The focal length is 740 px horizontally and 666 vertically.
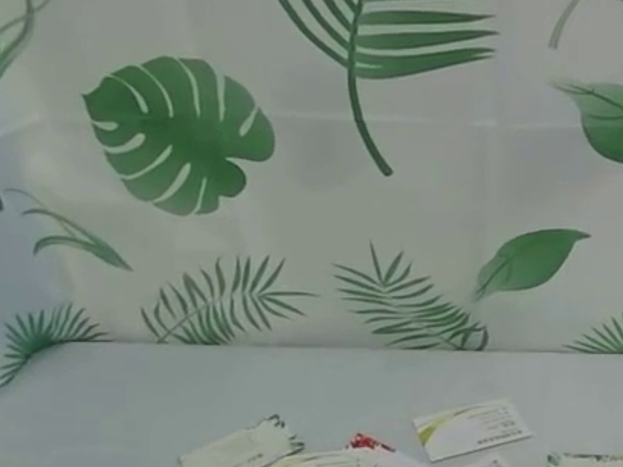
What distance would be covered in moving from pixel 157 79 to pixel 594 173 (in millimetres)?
343

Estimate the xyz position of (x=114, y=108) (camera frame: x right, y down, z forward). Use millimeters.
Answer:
(-147, -104, 633)

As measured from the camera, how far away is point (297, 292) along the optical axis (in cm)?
71.6

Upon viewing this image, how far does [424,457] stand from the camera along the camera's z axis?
574 mm

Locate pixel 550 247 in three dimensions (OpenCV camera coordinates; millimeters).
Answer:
(200, 11, 602)

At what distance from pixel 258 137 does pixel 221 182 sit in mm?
59

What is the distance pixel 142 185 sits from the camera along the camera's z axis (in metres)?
0.665

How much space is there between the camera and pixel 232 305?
2.419ft

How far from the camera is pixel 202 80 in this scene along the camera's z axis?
61.6 centimetres

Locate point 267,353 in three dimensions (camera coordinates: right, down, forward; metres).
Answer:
(-0.043, 0.131, 0.740)

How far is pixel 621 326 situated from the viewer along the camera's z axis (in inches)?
25.20

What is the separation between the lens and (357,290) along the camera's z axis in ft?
2.279

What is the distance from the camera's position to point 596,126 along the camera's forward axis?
53.5 centimetres

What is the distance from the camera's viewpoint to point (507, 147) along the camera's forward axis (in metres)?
0.566

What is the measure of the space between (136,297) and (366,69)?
0.339 m
